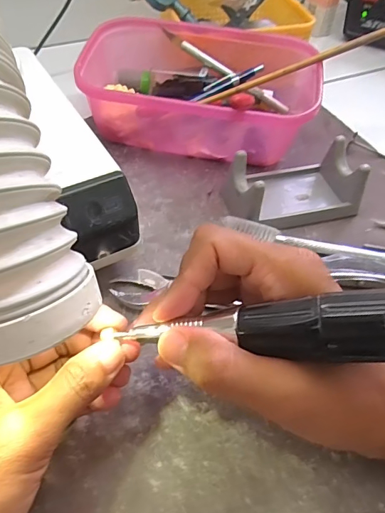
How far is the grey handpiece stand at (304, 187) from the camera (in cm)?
32.7
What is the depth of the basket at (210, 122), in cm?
38.5
